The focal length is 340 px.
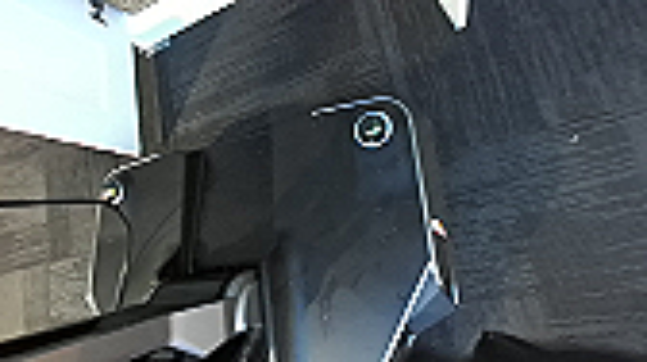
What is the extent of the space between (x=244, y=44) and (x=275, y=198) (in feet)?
2.01

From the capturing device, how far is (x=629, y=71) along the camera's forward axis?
62.7cm

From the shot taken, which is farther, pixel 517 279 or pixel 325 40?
pixel 325 40

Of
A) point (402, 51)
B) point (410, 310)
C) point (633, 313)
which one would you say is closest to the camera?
point (410, 310)

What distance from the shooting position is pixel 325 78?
865 millimetres

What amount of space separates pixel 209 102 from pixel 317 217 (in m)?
0.65

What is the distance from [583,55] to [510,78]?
0.432 feet

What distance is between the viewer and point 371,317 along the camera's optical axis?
452 mm

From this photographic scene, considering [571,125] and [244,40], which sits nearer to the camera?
[571,125]

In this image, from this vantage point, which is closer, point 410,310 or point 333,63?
point 410,310

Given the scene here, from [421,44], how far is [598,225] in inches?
20.37

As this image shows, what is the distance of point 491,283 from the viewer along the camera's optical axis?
26.47 inches

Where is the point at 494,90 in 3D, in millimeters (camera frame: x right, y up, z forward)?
(385, 200, 714)

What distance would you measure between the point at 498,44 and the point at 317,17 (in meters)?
0.45

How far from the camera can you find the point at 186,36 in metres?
1.06

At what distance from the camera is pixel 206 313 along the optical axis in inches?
15.65

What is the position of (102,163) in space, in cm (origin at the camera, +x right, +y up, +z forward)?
(-72.5, 7.0, 114.3)

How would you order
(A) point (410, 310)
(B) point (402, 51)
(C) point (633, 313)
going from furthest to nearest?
(B) point (402, 51), (C) point (633, 313), (A) point (410, 310)

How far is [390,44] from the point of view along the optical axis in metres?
0.81

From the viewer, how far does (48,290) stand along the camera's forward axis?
1169 millimetres

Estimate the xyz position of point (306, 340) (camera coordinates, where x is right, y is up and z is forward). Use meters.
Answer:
(-0.012, -0.223, 0.478)

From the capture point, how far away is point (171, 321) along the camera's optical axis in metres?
0.36

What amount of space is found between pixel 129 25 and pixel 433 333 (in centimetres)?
117.2
